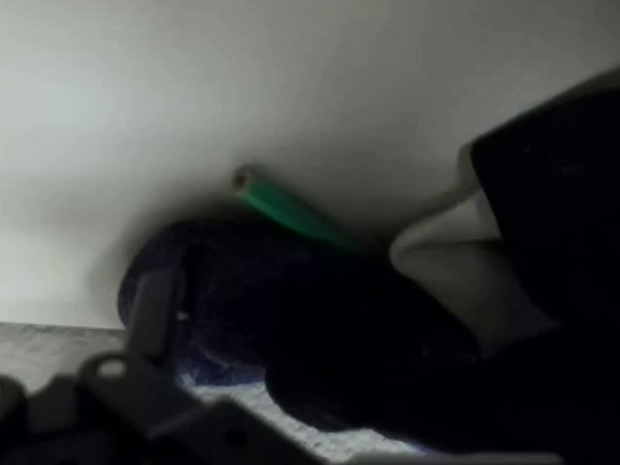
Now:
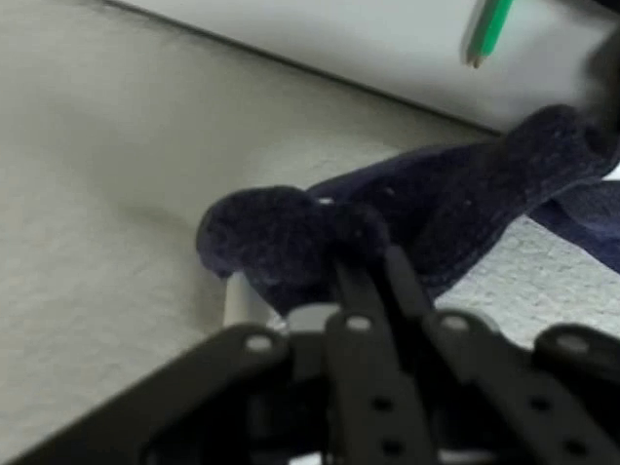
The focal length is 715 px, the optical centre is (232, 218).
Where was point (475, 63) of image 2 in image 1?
hidden
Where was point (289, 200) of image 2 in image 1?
moved
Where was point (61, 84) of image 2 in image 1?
out of view
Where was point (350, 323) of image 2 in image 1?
on the gripper
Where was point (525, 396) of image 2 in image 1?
on the gripper
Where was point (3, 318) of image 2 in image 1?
out of view
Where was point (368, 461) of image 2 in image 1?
on the gripper
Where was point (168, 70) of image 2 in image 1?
out of view
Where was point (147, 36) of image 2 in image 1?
out of view
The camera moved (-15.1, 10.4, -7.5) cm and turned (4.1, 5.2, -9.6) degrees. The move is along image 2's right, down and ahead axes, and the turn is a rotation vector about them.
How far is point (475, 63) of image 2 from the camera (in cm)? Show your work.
In image 1: hidden, so can't triangulate
Estimated depth: about 30.7 cm
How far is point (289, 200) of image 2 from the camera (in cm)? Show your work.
In image 1: it moved, so can't triangulate
Estimated depth: about 17.1 cm
